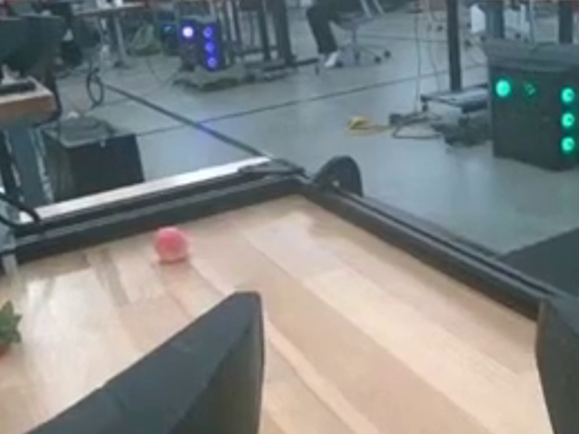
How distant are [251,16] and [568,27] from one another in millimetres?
2374

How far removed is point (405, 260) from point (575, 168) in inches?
116.47

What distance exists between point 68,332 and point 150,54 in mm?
4601

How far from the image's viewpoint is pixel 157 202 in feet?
2.681

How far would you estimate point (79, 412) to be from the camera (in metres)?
0.072

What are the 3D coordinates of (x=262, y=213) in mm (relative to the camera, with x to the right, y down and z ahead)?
(-27, -4, 782)

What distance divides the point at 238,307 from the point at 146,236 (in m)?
0.674

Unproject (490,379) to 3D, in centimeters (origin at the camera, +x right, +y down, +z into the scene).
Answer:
(12.1, 9.7, 43.0)

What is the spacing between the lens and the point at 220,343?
8.8 centimetres

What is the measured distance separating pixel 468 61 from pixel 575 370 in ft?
13.941

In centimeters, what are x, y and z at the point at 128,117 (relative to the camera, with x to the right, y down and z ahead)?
(-94.0, -58.6, 438.4)

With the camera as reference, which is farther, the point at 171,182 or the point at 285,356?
the point at 171,182

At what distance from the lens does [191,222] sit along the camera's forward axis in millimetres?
781

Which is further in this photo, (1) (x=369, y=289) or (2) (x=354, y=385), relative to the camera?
(1) (x=369, y=289)

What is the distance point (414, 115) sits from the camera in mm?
3969

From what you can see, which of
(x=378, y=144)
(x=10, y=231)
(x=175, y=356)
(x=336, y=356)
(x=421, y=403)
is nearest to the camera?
(x=175, y=356)

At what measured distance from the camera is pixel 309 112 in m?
4.301

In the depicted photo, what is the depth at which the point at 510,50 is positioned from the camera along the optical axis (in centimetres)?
320.1

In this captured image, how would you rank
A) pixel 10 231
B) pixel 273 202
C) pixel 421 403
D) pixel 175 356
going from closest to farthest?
1. pixel 175 356
2. pixel 421 403
3. pixel 10 231
4. pixel 273 202

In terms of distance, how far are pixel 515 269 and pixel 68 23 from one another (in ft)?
1.293

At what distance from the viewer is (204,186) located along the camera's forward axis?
83.8 cm

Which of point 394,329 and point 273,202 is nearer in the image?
point 394,329

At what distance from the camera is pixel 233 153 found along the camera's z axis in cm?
366.4
